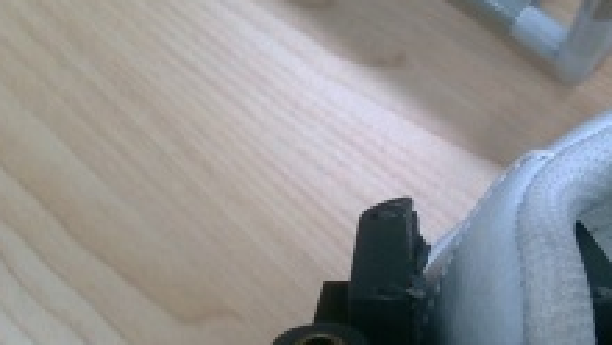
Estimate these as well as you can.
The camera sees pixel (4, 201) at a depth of 218 millimeters.
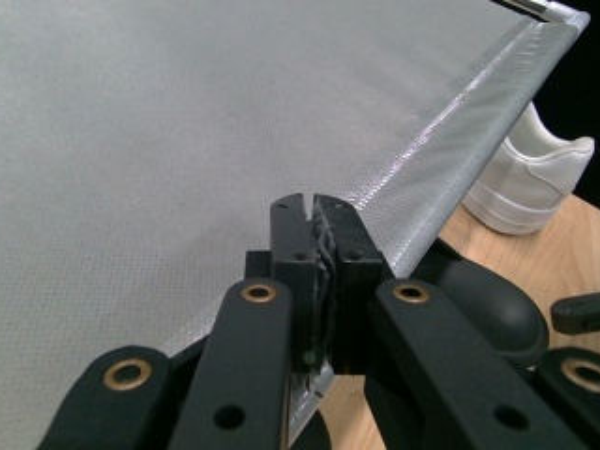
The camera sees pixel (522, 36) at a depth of 254 millimeters.
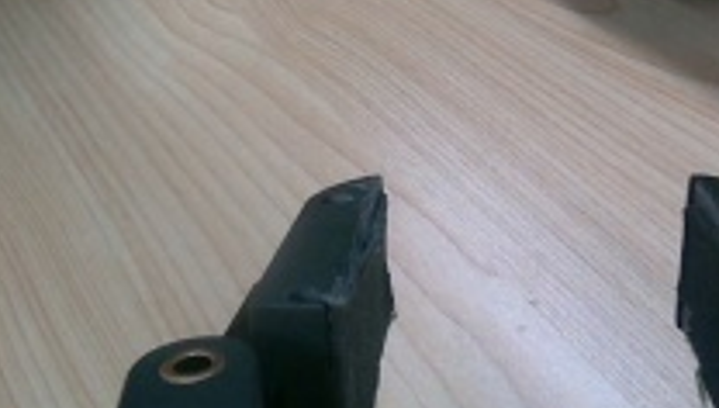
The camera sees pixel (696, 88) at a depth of 211 millimeters.
